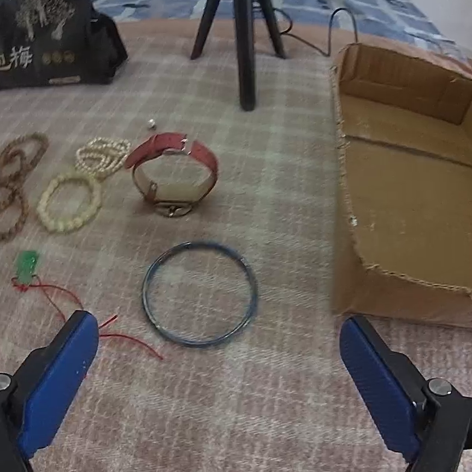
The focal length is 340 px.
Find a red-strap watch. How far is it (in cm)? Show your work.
Location: (175, 198)
Opposite edges: (144, 141), (202, 199)
Size in the image = √((202 - 144)² + (199 - 141)²) = 82 px
Actual size ≈ 5.8 cm
Distance from the camera = focal length · actual size / size in the image = 340 · 5.8 / 82 = 24.0 cm
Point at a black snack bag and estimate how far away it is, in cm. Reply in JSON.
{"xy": [39, 32], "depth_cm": 32.2}
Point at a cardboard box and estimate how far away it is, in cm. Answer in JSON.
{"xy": [448, 229], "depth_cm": 21.3}
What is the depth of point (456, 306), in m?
0.131
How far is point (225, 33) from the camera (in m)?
0.437
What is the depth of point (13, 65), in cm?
35.5
